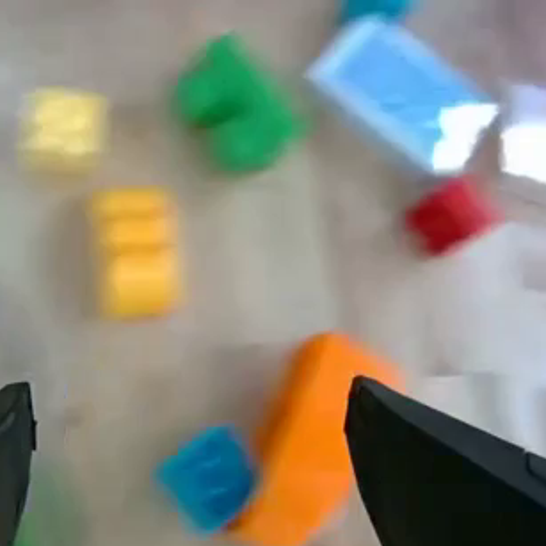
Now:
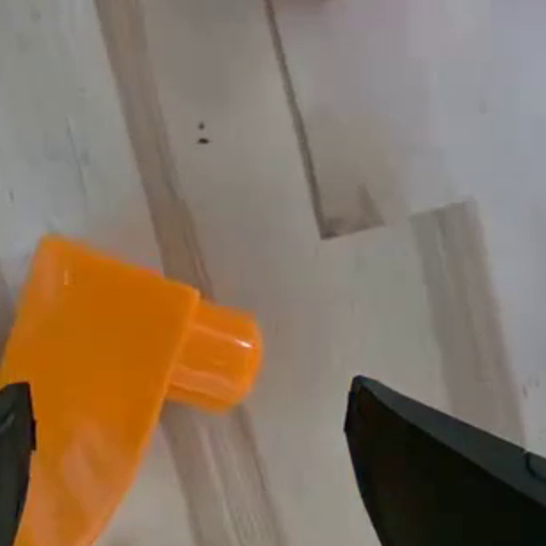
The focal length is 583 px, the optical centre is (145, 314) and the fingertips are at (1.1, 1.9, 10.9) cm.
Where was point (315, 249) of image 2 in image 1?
[423, 381]
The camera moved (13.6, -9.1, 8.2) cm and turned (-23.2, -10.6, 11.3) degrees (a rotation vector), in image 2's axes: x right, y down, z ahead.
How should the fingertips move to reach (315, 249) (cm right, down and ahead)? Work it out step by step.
Match in image 1: (423, 381)
Lens distortion: small
With the camera's turn undone = (423, 381) rotated by (23.2, 10.6, -11.3) degrees = (577, 53)
Parallax in x = 577 − 315 = 262 px
Pixels from centre = 577 − 145 = 432 px
Depth = (focal length × move right − pixels from centre × move ahead) ÷ parallax = (583 × 13.6 − 432 × 8.2) ÷ 262 = (7928.8 − 3542.4) ÷ 262 = 4386.4 ÷ 262 = 16.7 cm
Right of the camera = (x − centre x) × depth ÷ focal length = (315 − 145) × 16.7 ÷ 583 = 4.9 cm
Down from the camera = (y − centre y) × depth ÷ focal length = (249 − 314) × 16.7 ÷ 583 = -1.9 cm
From the fingertips = (right, down, depth) − fingertips = (4.9, -1.9, 16.7) − (1.1, 1.9, 10.9) = (3.8, -3.8, 5.8) cm
Between the fingers? no
